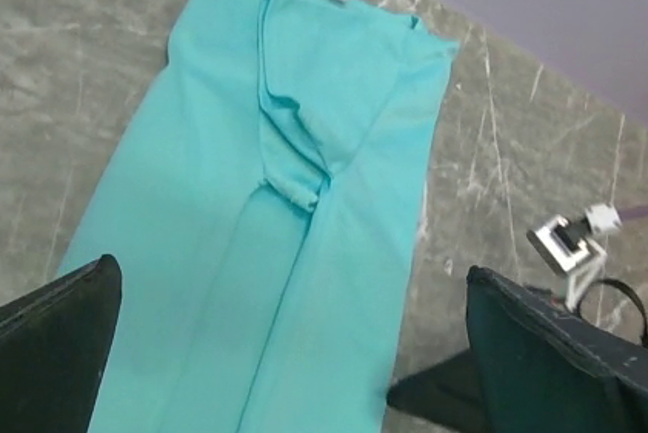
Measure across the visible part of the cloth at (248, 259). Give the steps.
True size ~ 24.7 cm
Edge pixels: (80, 227), (403, 290)
Apparent size = sqrt((403 - 80)**2 + (290 - 227)**2) = 329 px
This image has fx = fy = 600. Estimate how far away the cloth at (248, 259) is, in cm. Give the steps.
Depth = focal length * true size / apparent size = 600 * 24.7 / 329 = 45.0 cm
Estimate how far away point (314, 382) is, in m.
0.425
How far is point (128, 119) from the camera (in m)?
0.413
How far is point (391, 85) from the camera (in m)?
0.541
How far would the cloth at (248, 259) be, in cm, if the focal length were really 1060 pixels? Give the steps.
Depth = focal length * true size / apparent size = 1060 * 24.7 / 329 = 79.6 cm
